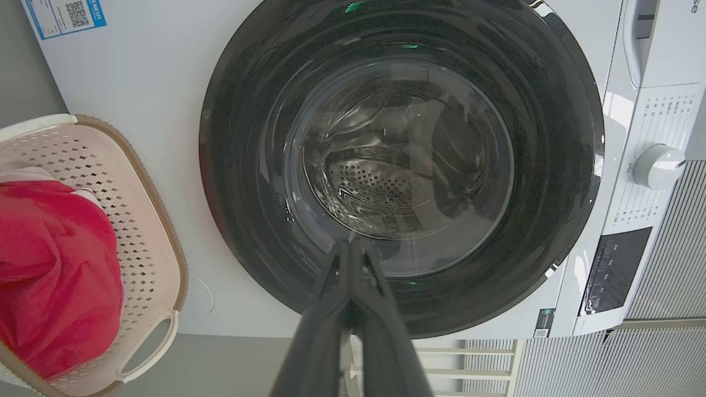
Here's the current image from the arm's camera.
depth to the door at pixel (560, 179): 326mm
range to the white knob at pixel (658, 166): 327mm
camera-to-basket at pixel (163, 243) distance: 435mm
distance from camera to pixel (138, 378): 505mm
distance camera to pixel (32, 27): 355mm
line length the white knob at pixel (658, 166) to the basket at pixel (163, 243): 613mm
distance pixel (345, 108) to pixel (14, 72): 394mm
distance from camera to pixel (14, 72): 352mm
